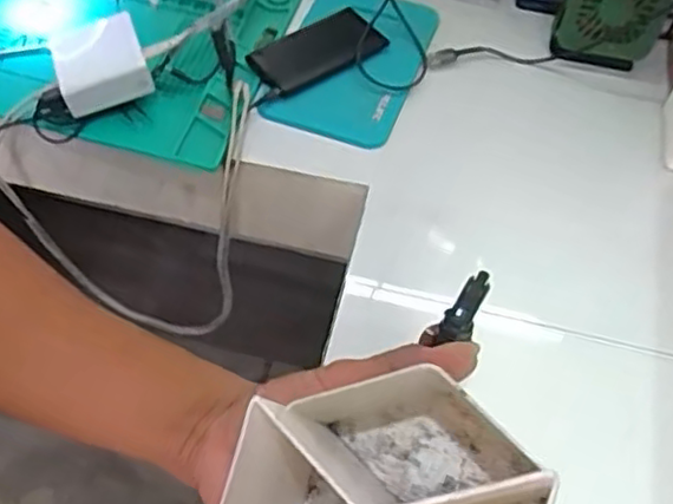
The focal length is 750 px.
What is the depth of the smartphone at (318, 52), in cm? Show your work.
Edge pixels: (259, 82), (374, 26)
Physical size across the view ≈ 13.4 cm
Apparent size = √((374 − 259)² + (82 − 26)²) = 128 px
Distance from the camera = focal length × physical size / apparent size = 750 × 13.4 / 128 = 78.5 cm
